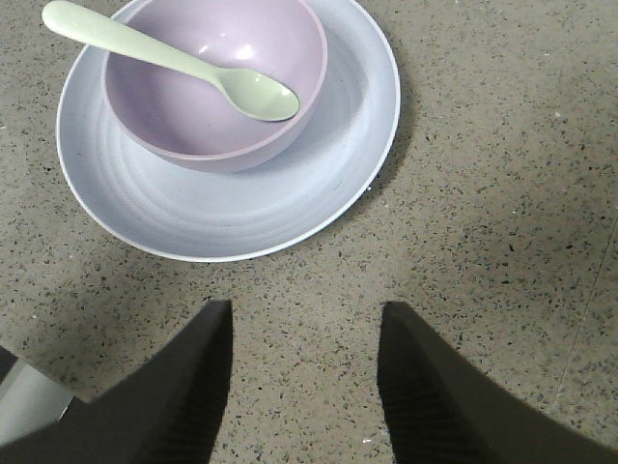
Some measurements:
Is the spoon within 2 cm of the gripper's line of approach?
Answer: Nope
Given the gripper's current pointing direction, how far ahead of the fingertips is the spoon? Report lengths in centimeters. Digits only.
Answer: 23.1
